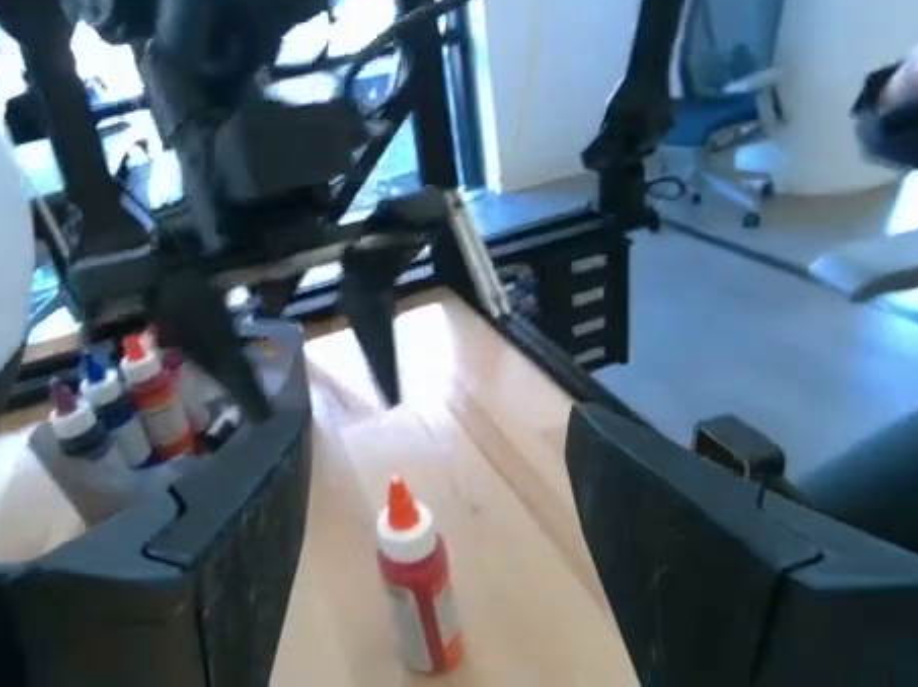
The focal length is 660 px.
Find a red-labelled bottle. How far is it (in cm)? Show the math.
Position in the image: (410, 544)
Edge pixels: (386, 582), (449, 567)
Span in pixels = √((449 - 386)² + (582 - 567)²) = 65 px
Actual span ≈ 3.2 cm
Depth = focal length · actual span / span in pixels = 660 · 3.2 / 65 = 32.5 cm
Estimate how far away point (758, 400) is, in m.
1.805
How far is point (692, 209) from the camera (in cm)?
321.9
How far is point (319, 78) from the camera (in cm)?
27.8
